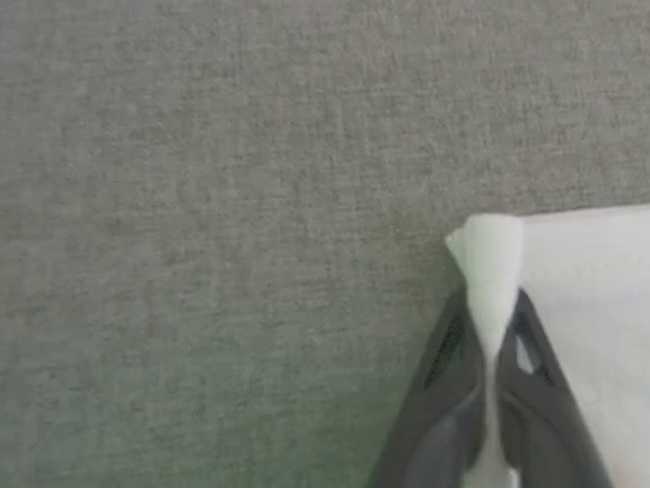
Can you estimate how far point (117, 114) is from point (647, 269) in mm?
Looks like 101 millimetres.

What's the 3D distance point (242, 349) to point (275, 102) in mm?
Looks like 44 millimetres.

Camera distance of point (559, 292) in mm?
The camera is 97 millimetres from point (559, 292).

Has point (117, 114) got more than 200 millimetres of space between it and the camera? Yes or no?
no

From the viewpoint of this shot, is point (275, 102) under 50 millimetres away? Yes or no?
no

Using depth, how far is point (392, 122) from point (559, 292) in mm?
Roughly 44 millimetres.

How much distance separates the camera from point (392, 122) in mm?
About 102 millimetres from the camera.

